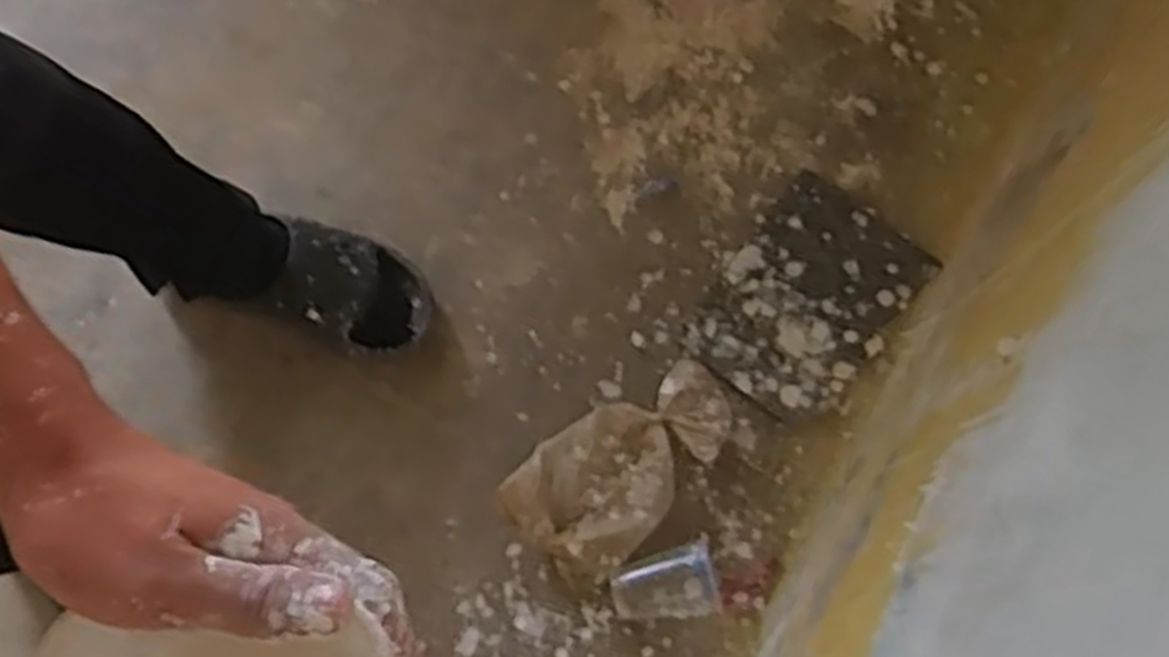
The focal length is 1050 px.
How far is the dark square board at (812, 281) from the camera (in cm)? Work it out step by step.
Edge pixels: (873, 210), (742, 393)
True size ≈ 22.2 cm
Size in the image = √((873 − 742)² + (393 − 210)²) = 225 px
Distance = focal length × true size / size in the image = 1050 × 22.2 / 225 = 103.6 cm
